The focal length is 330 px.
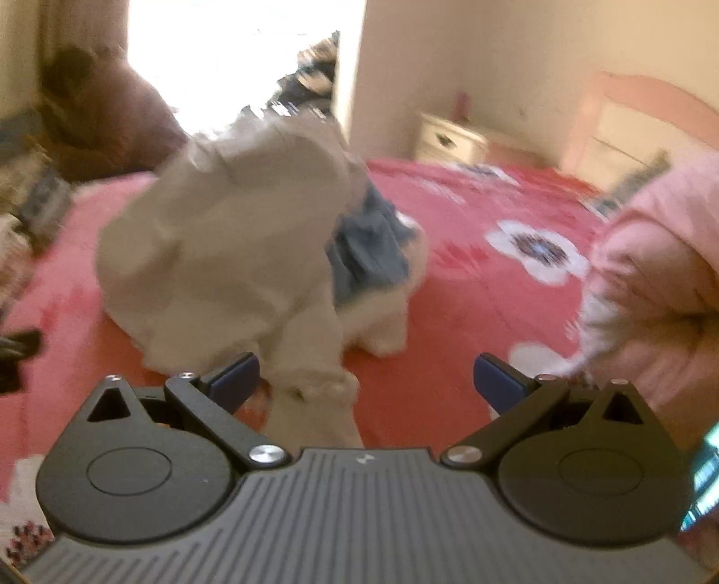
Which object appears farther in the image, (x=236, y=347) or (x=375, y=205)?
(x=375, y=205)

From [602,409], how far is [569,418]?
0.013 meters

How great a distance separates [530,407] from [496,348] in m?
0.312

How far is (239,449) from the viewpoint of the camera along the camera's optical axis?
60mm

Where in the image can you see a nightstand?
[450,139]

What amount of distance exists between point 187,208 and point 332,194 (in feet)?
0.456

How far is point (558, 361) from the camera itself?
361 millimetres

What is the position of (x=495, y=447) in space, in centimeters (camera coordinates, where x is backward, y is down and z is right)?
(-6.1, 3.0, 2.7)

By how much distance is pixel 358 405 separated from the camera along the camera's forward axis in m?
0.288

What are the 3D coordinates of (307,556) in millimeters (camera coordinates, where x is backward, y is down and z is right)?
(-37, 36, -8)

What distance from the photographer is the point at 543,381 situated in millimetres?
93

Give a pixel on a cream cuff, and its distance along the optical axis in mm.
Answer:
[315,404], 267 mm

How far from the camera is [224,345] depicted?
26.9cm

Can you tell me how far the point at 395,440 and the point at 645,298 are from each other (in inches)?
11.56

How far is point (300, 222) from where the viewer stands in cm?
28.0

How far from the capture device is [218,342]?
0.883 feet

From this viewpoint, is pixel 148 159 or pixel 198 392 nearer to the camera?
pixel 198 392

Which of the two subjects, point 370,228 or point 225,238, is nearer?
point 225,238

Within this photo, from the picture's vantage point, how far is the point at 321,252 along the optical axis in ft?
0.973
